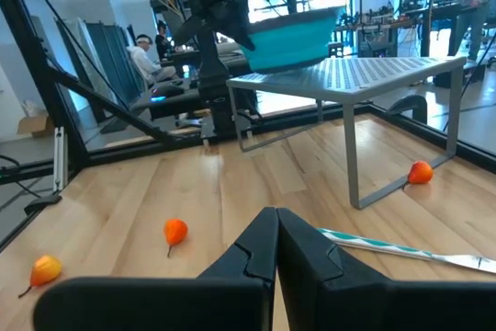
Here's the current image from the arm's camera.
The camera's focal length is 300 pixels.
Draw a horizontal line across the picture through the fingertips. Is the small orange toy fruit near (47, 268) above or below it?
Below.
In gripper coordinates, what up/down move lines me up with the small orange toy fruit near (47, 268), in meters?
0.182 m down.
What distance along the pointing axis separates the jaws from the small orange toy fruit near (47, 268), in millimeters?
~193 mm.
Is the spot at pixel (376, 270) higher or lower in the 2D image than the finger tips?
Lower.
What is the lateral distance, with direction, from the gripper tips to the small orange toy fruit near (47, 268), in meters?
0.256 m left.
